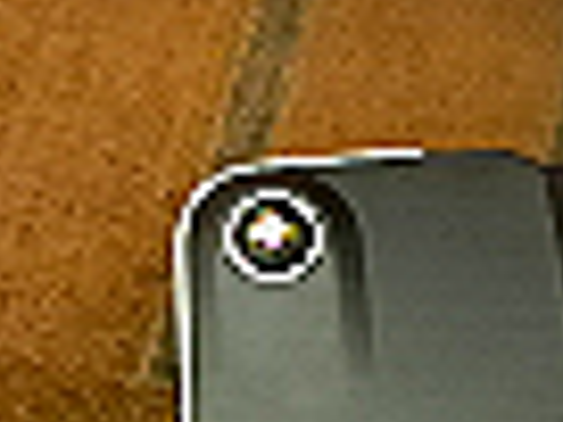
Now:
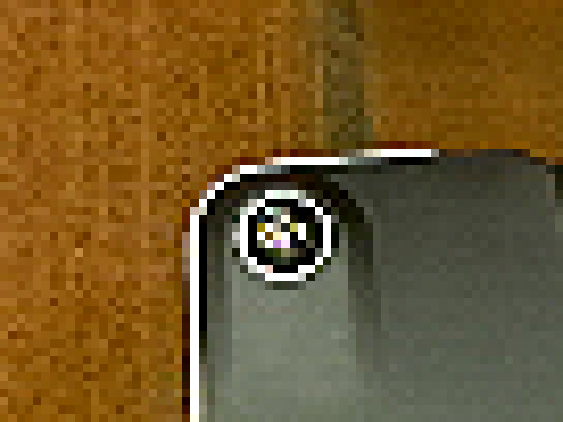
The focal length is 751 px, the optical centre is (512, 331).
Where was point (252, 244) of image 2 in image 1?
moved
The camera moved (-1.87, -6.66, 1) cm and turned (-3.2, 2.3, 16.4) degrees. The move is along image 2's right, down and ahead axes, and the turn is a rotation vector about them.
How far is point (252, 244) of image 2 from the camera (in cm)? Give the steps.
In image 1: it moved, so can't triangulate
Depth by eye ≈ 43.8 cm
